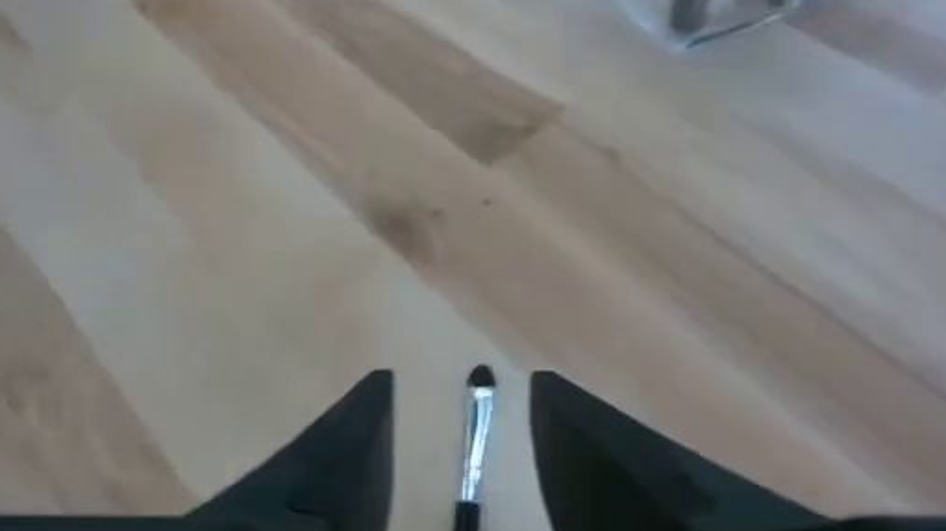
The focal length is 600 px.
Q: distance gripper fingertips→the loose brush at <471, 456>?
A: approximately 5.5cm
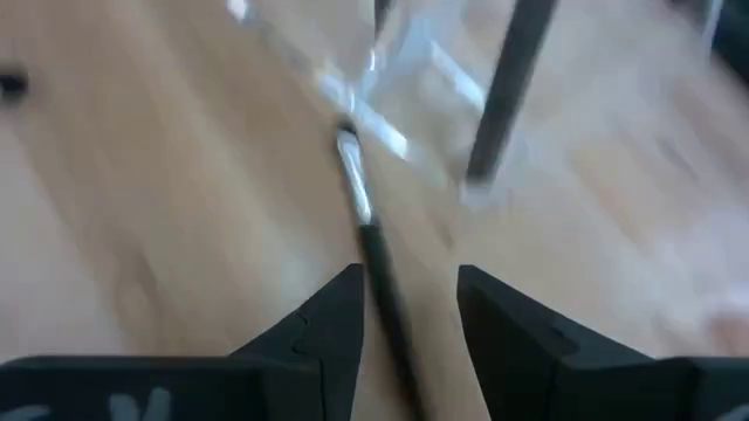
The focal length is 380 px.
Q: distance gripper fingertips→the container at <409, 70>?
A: approximately 8.9cm
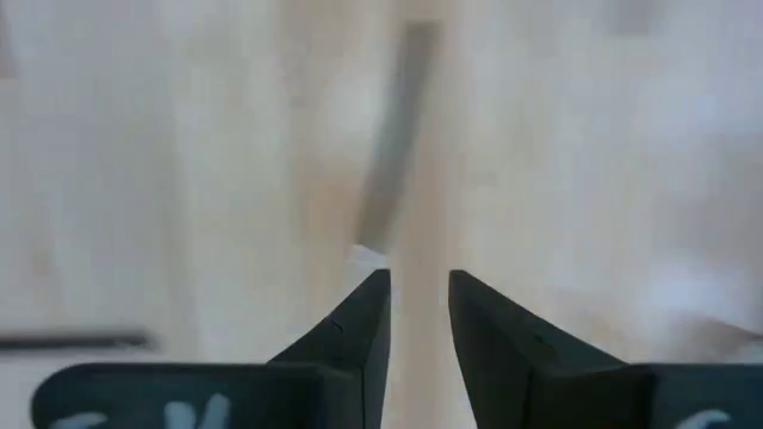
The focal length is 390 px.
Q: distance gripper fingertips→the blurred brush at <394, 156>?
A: approximately 8.4cm
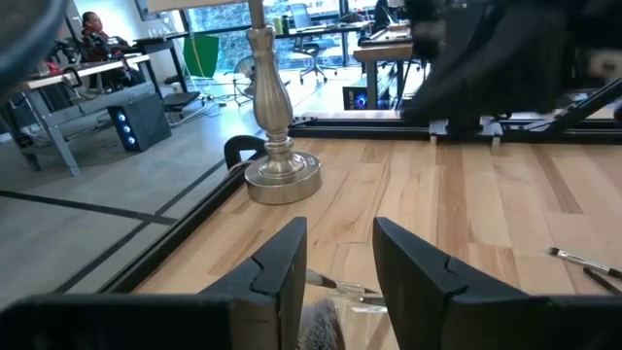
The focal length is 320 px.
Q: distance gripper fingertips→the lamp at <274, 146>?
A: approximately 38.6cm
